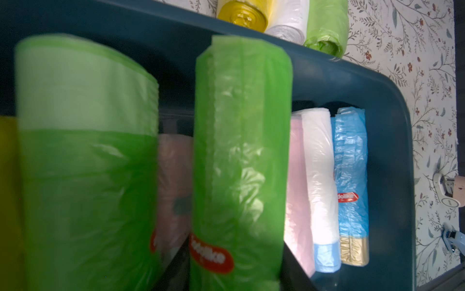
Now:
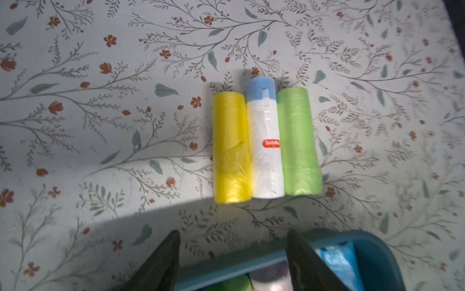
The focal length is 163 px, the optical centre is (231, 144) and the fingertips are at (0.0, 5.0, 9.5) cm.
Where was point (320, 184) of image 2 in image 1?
[345, 38]
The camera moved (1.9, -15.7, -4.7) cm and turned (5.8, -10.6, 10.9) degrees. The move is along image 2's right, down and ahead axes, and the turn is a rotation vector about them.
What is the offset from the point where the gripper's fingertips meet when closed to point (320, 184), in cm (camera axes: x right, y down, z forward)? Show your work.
Same point in image 1: (345, 38)
Lens distortion: small
With the camera's turn undone = (345, 38) rotated by (-5.8, 10.6, -10.9) degrees = (362, 23)
Parallax in y = 23 - 184 = -161 px
Pixels from centre = 23 - 144 = -121 px
Depth = (focal length * move down - pixels from centre * move ahead) / parallax = (163 * (-15.7) - (-121) * (-4.7)) / (-161) = (-2559.1 - 568.7) / (-161) = -3127.8 / (-161) = 19.4 cm
Right of the camera: about 10.5 cm
Down from the camera: about 4.4 cm
From the fingertips = (right, down, depth) - fingertips = (10.5, 4.4, 19.4) - (0.0, 5.0, 9.5) = (10.5, -0.6, 9.9) cm
Between the fingers? no
